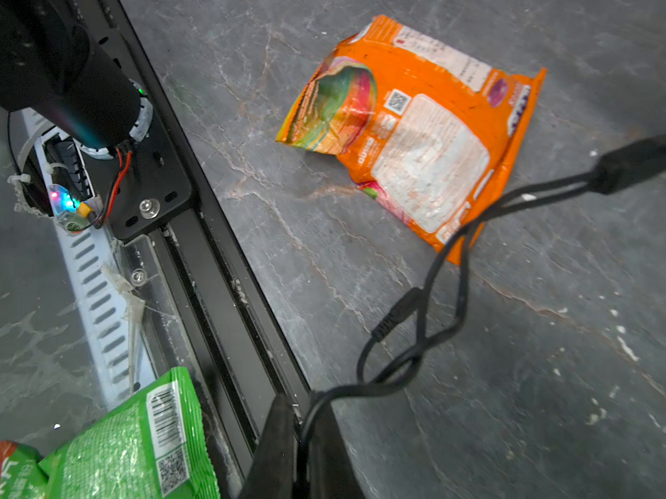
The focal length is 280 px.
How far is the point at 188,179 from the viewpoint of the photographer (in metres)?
0.206

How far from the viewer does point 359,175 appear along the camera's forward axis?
0.196 metres

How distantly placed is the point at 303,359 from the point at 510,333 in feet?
0.426

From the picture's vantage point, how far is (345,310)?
0.629ft

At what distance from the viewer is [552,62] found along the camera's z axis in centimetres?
23.4

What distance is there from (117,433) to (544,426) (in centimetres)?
23.9

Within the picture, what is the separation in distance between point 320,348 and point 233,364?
6.0cm

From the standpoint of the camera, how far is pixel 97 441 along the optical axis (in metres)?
0.136

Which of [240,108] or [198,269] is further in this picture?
[240,108]

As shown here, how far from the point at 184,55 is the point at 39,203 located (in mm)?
180

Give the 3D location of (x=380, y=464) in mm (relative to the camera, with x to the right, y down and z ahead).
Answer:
(27, 119, 171)

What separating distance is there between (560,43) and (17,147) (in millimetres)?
471

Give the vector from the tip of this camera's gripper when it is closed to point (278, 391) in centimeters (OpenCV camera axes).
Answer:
(-2.4, 3.7, 8.6)

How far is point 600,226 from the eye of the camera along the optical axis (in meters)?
0.204

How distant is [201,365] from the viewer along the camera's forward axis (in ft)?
0.596

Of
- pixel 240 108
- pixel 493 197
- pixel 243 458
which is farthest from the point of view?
pixel 240 108

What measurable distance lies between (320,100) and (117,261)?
0.617 ft

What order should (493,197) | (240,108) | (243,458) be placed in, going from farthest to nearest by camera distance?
(240,108)
(493,197)
(243,458)

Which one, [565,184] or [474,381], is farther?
[565,184]

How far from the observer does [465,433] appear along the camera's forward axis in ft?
0.574

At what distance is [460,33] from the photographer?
9.57 inches

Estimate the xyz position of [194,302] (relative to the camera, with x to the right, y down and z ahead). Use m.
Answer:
(-0.104, 0.037, 0.196)

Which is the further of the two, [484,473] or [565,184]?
[565,184]

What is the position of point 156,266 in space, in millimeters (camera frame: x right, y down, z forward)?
(-134, 12, 196)

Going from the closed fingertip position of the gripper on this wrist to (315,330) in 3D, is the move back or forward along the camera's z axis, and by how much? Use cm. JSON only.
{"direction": "forward", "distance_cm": 9.5}

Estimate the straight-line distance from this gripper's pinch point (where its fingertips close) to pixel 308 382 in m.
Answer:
0.093

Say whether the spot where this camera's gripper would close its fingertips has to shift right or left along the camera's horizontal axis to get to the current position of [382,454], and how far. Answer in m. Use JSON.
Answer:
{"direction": "right", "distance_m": 0.042}
